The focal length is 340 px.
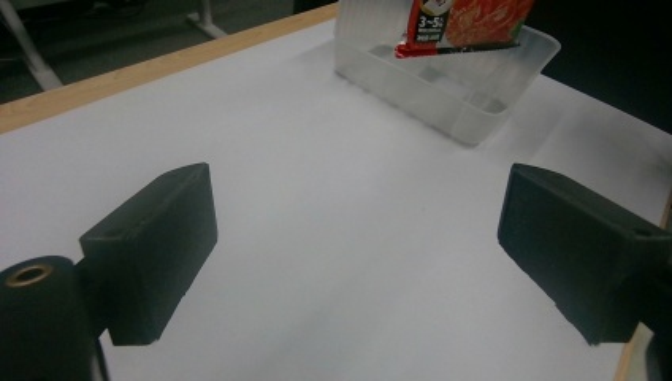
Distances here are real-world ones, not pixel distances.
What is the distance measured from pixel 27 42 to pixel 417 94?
155.7 centimetres

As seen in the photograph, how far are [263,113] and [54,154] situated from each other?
0.643 ft

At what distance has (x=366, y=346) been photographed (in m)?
0.233

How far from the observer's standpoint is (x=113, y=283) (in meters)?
0.063

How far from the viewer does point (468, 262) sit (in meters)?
0.288

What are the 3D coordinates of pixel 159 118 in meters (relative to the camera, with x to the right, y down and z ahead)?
(-0.182, -0.074, 0.355)

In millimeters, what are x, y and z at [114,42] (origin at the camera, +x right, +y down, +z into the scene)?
(-1031, -693, 1598)

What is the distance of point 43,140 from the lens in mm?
313

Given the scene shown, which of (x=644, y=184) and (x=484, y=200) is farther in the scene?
(x=644, y=184)

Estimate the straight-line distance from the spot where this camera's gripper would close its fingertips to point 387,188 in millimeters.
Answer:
224

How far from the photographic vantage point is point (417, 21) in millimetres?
351

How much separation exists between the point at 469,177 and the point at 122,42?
181.5 centimetres

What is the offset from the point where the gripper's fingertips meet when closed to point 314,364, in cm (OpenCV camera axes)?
(-2.4, 10.6, 10.9)

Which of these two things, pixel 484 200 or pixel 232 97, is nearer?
pixel 484 200

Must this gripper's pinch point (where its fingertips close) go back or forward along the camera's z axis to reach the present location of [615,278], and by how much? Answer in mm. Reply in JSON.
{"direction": "back", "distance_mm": 48}

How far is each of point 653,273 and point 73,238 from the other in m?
0.320

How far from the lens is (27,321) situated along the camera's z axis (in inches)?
1.93

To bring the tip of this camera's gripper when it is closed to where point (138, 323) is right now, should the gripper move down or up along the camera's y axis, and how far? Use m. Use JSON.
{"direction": "down", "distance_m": 0.019}

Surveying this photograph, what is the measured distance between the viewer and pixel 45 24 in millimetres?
1588

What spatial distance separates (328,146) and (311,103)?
75mm

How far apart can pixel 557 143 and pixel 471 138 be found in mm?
127

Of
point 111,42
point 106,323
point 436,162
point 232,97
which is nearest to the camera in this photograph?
point 106,323

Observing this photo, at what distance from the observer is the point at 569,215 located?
0.243ft

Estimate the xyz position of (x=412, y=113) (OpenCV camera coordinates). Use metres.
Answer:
(0.094, -0.091, 0.409)

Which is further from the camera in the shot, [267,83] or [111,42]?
[111,42]

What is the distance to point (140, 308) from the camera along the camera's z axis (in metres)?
0.065

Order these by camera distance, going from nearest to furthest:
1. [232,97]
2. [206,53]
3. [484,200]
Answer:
[484,200] < [232,97] < [206,53]
